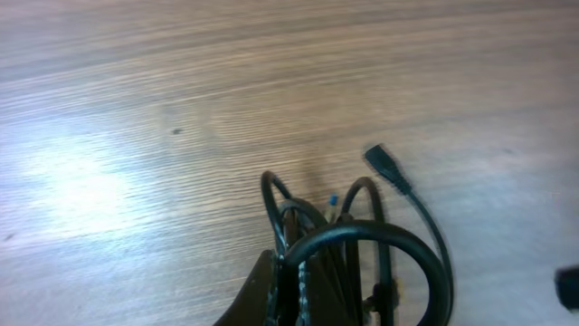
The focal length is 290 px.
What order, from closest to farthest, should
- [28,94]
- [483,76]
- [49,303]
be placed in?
1. [49,303]
2. [28,94]
3. [483,76]

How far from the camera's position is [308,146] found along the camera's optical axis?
0.248m

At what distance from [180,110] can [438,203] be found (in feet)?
0.762

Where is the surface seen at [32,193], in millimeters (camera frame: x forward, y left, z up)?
(228, 203, -23)

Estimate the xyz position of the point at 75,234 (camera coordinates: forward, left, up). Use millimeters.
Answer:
(226, 167, -55)

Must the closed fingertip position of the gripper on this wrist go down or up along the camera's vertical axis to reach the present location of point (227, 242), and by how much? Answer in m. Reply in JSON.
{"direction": "down", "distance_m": 0.028}

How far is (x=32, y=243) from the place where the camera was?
22.3cm

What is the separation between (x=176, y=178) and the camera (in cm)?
23.7

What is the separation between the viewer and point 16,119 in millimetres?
236

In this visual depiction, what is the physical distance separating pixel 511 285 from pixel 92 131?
0.370 meters

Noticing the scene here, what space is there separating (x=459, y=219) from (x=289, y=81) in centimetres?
18.7

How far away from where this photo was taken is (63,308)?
0.218 m

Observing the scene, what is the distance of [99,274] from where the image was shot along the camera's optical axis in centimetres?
22.3

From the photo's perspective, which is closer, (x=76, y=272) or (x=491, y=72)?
(x=76, y=272)

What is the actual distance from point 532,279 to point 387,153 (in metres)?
0.161

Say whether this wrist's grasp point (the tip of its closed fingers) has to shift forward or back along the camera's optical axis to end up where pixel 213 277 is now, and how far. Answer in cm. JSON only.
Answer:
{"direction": "forward", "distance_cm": 13.3}

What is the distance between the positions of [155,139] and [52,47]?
12.1 cm

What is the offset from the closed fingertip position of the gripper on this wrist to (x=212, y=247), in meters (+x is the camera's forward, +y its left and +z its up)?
(0.136, 0.061, -0.032)

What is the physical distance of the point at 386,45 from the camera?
0.878 feet

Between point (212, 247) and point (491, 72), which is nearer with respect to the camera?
point (212, 247)

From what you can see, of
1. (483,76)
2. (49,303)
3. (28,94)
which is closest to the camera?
(49,303)

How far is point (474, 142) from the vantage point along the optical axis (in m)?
0.259

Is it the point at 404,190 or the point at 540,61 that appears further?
the point at 540,61

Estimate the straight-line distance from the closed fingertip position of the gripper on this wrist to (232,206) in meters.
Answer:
0.149

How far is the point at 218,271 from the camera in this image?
229 millimetres

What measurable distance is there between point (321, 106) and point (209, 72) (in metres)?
0.101

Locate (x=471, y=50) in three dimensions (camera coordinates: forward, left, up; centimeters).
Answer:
(27.3, -17.1, 10.7)
